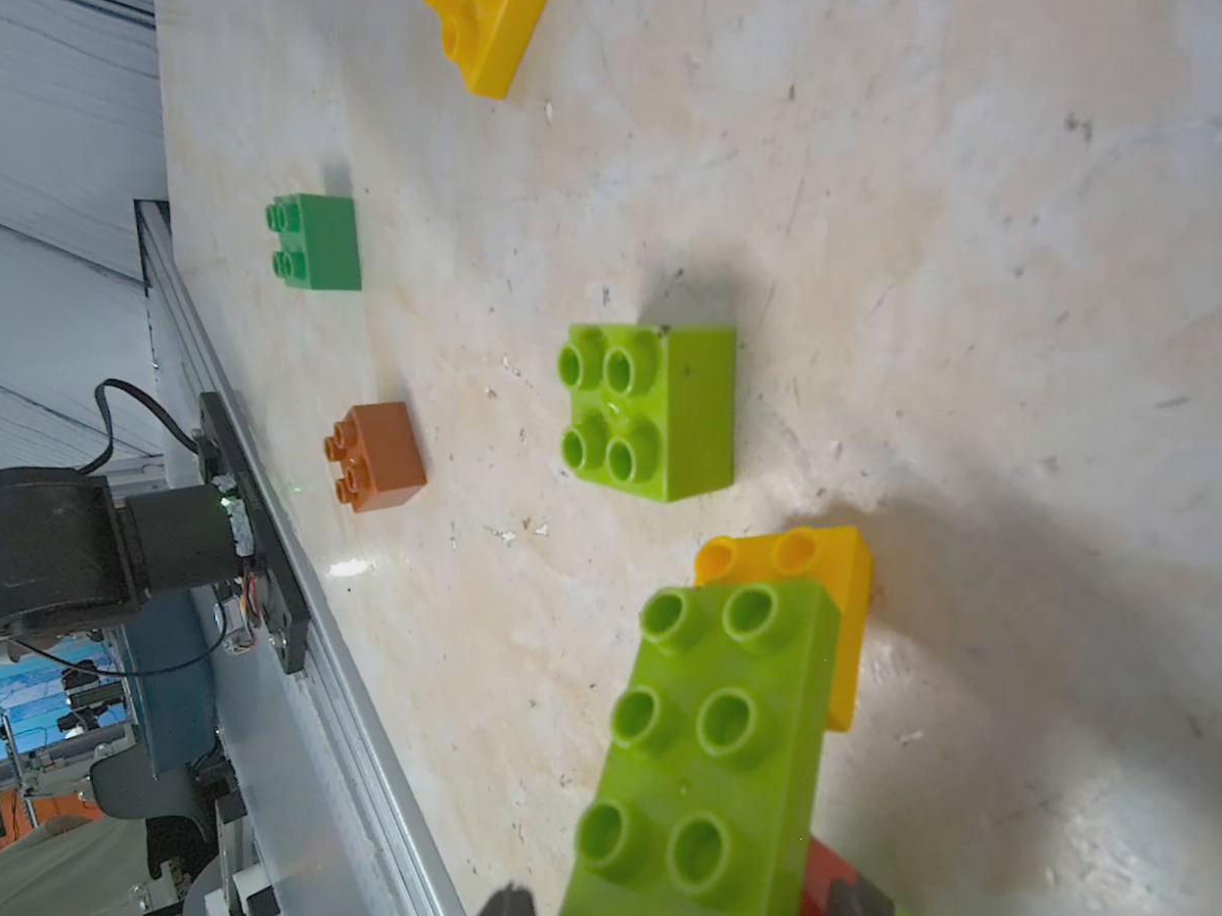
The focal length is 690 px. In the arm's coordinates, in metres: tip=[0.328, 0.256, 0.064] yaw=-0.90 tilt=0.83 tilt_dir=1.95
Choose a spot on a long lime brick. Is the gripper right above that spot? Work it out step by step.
Long lime brick: at (705, 817)
Going straight down, the gripper lands at: (690, 904)
Gap right in the image ≈ 0.005 m
Gap up in the image ≈ 0.016 m
Image right, in the arm's axes = (cos(yaw), sin(yaw)) = (cos(-0.90), sin(-0.90)) = (0.622, -0.783)
Image up, in the arm's axes = (-sin(yaw), cos(yaw)) = (0.783, 0.622)
Move = gap right × image right + gap up × image up = 0.005 × (0.622, -0.783) + 0.016 × (0.783, 0.622) = (0.016, 0.006) m
New position = tip + move = (0.328, 0.256) + (0.016, 0.006) = (0.344, 0.262) m
Distance to move = √(0.016² + 0.006²) = 0.017 m
Lined up (within 0.02 m)? 0.017 < 0.02, so yes
